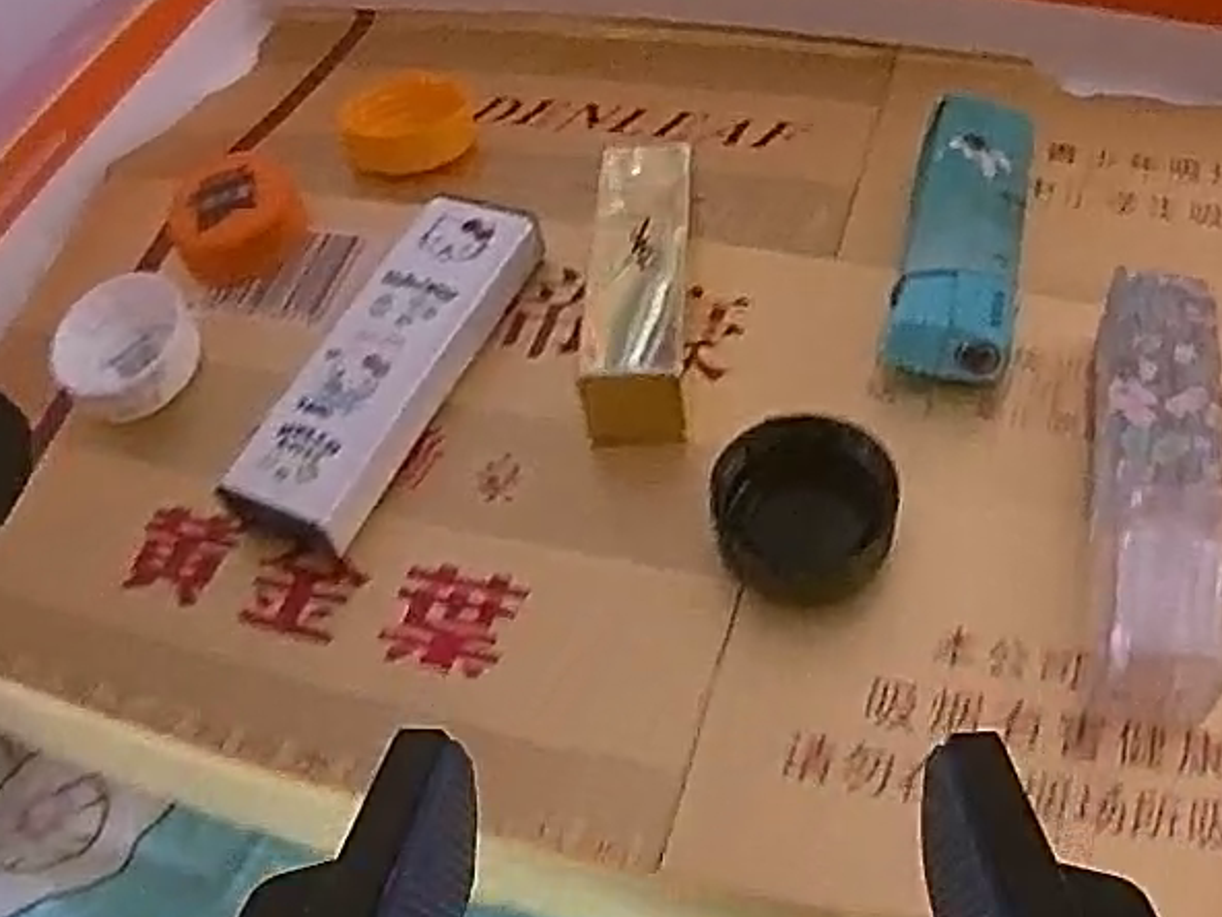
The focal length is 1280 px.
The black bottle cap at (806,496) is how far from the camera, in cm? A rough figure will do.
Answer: 20
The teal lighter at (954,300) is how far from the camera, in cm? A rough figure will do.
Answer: 22
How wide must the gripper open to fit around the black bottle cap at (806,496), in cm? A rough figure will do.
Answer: 3
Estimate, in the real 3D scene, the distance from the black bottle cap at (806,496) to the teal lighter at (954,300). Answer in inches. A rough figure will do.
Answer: 2
